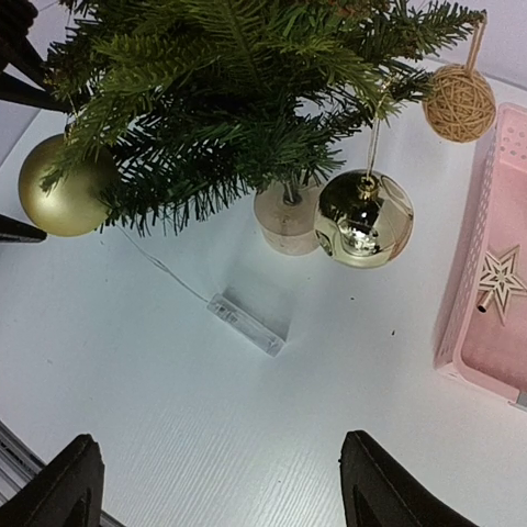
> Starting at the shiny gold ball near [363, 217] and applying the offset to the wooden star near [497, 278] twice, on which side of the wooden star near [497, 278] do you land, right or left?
right
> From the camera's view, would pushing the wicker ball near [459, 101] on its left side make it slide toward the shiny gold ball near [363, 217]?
no
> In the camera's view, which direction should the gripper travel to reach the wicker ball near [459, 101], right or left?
right
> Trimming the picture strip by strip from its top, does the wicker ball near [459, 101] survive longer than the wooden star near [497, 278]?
no
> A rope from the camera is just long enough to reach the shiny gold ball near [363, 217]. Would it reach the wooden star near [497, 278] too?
no
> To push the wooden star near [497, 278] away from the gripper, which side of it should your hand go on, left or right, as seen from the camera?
left
